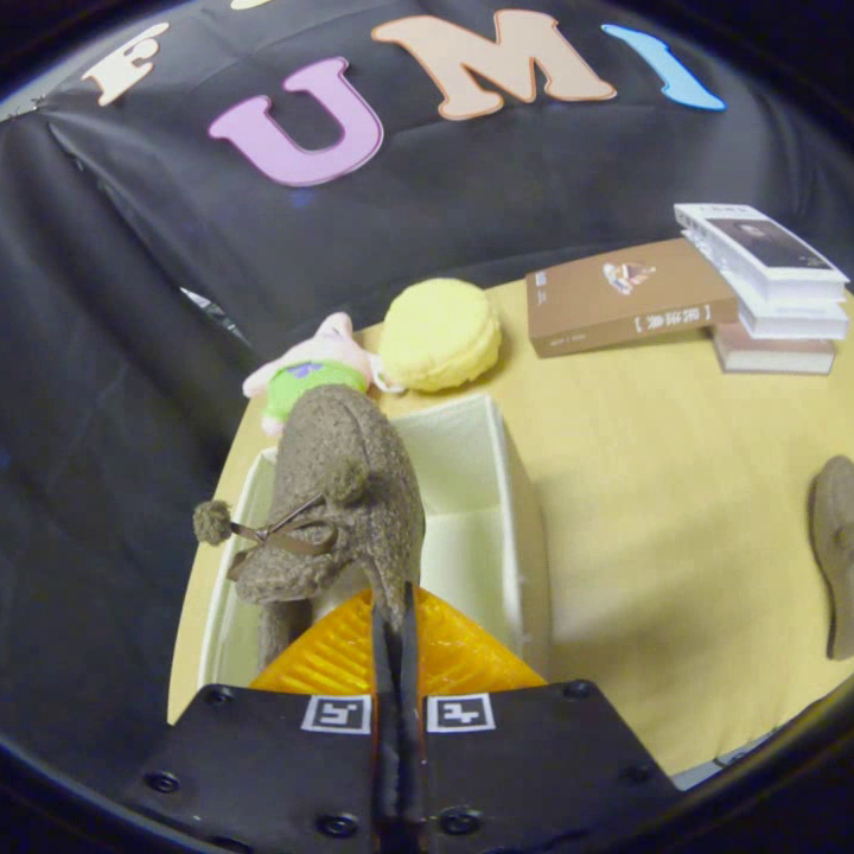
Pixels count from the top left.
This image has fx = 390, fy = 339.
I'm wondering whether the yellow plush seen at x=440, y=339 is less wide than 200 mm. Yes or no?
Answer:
yes
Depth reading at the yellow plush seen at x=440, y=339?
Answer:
Approximately 436 mm.
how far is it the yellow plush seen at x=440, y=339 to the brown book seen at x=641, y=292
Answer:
Around 264 mm, point to point.
